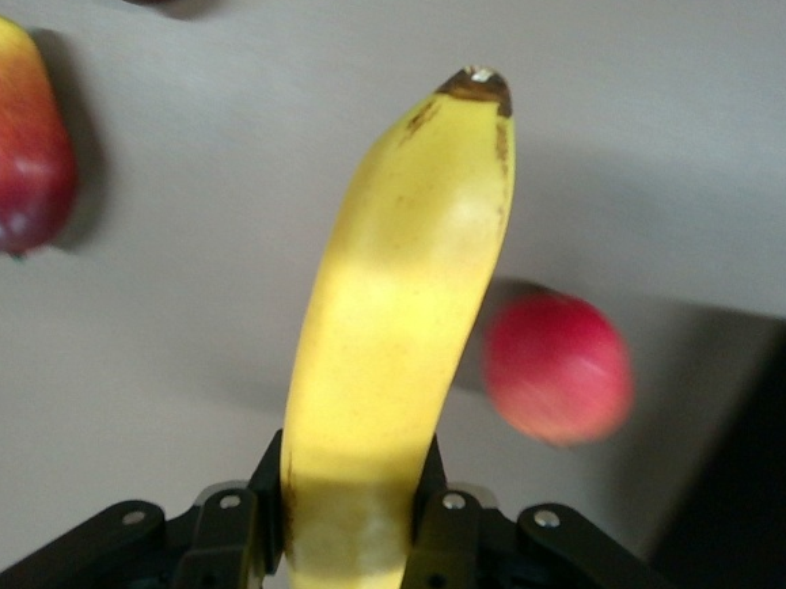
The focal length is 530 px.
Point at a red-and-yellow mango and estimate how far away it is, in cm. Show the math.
Pixel: (6, 129)
Edges: (12, 23), (12, 254)
Size in the image = 254 - 23 = 231 px
True size ≈ 11.7 cm
Distance = focal length * true size / size in the image = 530 * 11.7 / 231 = 26.8 cm
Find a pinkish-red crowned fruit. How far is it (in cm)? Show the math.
Pixel: (557, 368)
Edges: (544, 292), (569, 443)
Size in the image = sqrt((569 - 544)^2 + (443 - 292)^2) = 153 px
True size ≈ 8.0 cm
Distance = focal length * true size / size in the image = 530 * 8.0 / 153 = 27.7 cm
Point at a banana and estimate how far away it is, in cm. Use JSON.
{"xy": [390, 314], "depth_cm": 11.0}
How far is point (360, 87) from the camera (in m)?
0.289
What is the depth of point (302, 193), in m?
0.307
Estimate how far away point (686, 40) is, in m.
0.276
